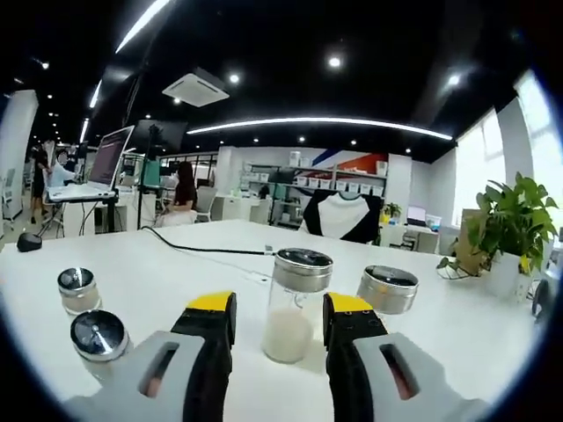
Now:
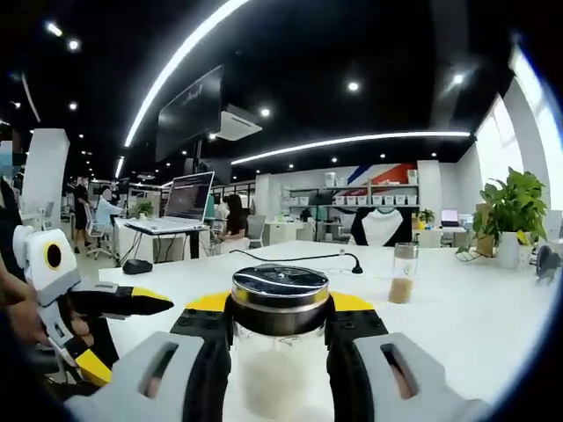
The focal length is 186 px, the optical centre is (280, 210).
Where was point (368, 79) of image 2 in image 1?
[353, 59]
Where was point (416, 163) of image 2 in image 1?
[387, 155]
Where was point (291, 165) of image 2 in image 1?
[256, 140]
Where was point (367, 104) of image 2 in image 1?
[347, 85]
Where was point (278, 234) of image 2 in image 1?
[231, 209]
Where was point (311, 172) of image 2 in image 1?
[276, 149]
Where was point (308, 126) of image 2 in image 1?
[279, 99]
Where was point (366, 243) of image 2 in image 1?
[320, 232]
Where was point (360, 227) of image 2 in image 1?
[315, 211]
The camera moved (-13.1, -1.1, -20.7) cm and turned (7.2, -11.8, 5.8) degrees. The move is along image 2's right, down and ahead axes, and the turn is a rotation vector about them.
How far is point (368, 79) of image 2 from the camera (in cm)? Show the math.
Same point in image 1: (353, 59)
Lens distortion: too large to triangulate
Estimated depth ≈ 204.9 cm
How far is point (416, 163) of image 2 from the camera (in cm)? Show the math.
Same point in image 1: (387, 155)
Lens distortion: too large to triangulate
Estimated depth ≈ 407.6 cm
